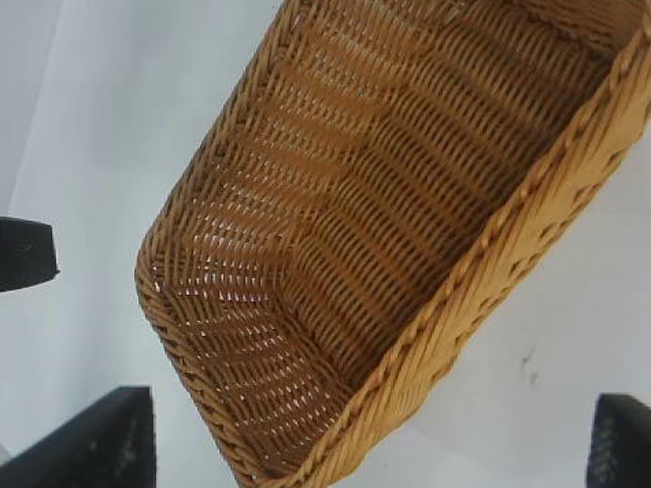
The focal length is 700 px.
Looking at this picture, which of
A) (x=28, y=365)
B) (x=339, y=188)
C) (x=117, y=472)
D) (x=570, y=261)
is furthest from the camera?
(x=28, y=365)

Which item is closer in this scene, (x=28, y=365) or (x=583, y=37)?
(x=583, y=37)

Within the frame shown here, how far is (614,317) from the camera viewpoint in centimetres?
29.3

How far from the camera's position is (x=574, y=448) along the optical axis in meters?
0.29

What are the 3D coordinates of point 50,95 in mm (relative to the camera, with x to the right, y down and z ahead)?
(-249, -135, 665)

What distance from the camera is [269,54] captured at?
35.3cm

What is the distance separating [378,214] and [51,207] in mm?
360

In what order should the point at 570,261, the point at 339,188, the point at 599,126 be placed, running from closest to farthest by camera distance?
1. the point at 599,126
2. the point at 570,261
3. the point at 339,188

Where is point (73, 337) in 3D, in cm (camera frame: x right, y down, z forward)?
(-19.7, 7.4, 56.8)

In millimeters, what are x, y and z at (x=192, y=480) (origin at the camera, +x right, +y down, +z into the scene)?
(-83, 149, 449)

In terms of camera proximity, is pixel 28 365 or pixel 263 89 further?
pixel 28 365

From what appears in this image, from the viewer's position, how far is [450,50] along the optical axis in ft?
1.22

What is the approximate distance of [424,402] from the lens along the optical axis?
1.141 ft

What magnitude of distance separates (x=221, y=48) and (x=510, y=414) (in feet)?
1.08

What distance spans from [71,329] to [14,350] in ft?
0.29

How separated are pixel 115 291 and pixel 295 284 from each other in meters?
0.19

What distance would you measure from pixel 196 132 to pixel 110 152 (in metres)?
0.11

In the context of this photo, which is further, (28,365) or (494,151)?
(28,365)

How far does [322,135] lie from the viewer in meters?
0.39

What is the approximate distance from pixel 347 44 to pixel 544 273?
154mm

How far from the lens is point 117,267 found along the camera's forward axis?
1.790 ft

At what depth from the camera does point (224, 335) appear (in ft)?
1.24

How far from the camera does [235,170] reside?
14.97 inches
